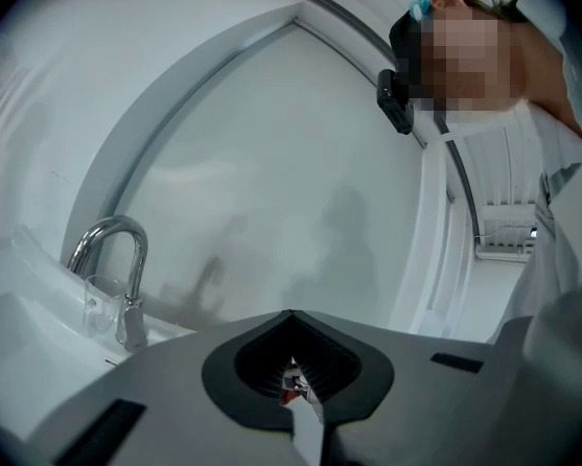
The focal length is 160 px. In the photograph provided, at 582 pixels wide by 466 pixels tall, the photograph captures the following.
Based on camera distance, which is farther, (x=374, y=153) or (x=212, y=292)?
(x=374, y=153)

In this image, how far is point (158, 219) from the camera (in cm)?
40.4

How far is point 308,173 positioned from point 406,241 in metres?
0.917

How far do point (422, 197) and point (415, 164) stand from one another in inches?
12.27

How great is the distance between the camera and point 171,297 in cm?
41.0

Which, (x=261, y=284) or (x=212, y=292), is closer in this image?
(x=212, y=292)

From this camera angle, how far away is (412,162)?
112.0cm

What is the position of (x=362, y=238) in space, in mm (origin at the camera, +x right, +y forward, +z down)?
(367, 776, 29)

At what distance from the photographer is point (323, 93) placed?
0.702 metres

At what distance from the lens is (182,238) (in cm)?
43.6

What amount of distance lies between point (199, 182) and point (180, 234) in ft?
0.587

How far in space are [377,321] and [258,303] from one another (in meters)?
0.814

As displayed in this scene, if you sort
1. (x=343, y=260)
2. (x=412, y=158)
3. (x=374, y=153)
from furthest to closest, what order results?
(x=412, y=158) > (x=374, y=153) > (x=343, y=260)

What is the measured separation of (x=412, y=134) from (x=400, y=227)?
3.491ft

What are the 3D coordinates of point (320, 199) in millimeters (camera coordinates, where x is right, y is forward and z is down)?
(125, 662, -146)

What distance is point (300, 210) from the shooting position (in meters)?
0.619

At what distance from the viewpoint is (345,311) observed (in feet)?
2.376

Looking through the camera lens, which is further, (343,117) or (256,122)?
(343,117)

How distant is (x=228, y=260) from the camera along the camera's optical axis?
1.627ft

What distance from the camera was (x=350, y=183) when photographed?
747 millimetres

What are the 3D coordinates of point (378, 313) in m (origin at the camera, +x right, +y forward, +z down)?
(0.561, 0.864, 0.514)

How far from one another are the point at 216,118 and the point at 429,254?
4.937 ft

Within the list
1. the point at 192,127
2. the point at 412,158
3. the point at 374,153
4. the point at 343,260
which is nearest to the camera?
the point at 192,127
